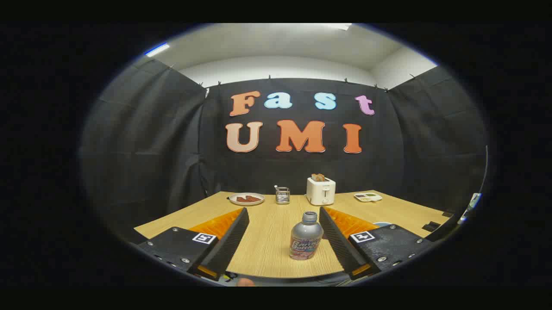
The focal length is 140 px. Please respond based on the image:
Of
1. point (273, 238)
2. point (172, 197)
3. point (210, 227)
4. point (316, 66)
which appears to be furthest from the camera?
point (316, 66)

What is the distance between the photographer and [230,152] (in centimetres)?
92.1

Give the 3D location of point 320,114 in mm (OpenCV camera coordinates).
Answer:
(283, -355, 872)

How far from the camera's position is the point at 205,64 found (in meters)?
1.050

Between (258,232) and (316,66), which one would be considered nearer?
(258,232)

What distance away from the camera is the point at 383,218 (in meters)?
0.412

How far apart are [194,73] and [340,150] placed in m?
1.686

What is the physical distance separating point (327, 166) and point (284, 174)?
11.09 inches

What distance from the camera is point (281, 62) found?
105.4cm

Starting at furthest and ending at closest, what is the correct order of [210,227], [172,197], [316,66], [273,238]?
[316,66] → [172,197] → [273,238] → [210,227]

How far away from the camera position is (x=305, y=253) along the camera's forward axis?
238 mm

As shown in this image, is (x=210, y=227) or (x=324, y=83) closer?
(x=210, y=227)

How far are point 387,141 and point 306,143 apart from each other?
662 mm

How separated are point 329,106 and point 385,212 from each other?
824mm

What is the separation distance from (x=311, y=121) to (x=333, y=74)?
743 mm

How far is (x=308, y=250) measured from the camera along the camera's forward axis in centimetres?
23.5

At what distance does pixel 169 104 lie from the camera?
627mm

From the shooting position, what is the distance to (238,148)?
36.10 inches

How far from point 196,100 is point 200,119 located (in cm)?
18.5

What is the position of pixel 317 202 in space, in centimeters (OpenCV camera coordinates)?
(19.2, 23.3, 64.8)

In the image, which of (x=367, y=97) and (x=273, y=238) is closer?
(x=273, y=238)

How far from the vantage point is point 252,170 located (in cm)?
91.0

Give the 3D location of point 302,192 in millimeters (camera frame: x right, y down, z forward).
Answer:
(158, 233, 882)
